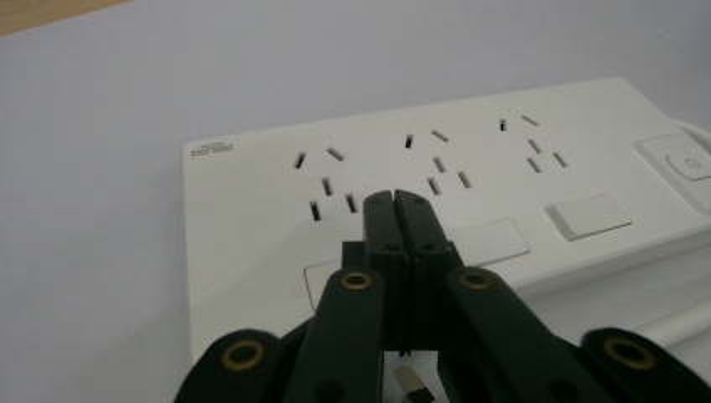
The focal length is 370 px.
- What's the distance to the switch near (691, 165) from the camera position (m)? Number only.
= 0.147
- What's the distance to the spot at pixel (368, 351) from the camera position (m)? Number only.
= 0.054
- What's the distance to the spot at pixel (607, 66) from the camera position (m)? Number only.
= 0.234
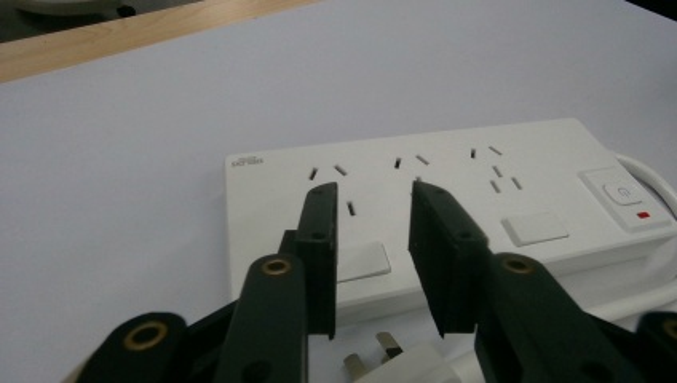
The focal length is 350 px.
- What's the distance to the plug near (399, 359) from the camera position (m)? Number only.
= 0.115
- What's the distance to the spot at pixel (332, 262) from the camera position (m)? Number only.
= 0.079
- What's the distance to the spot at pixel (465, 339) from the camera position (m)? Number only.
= 0.148
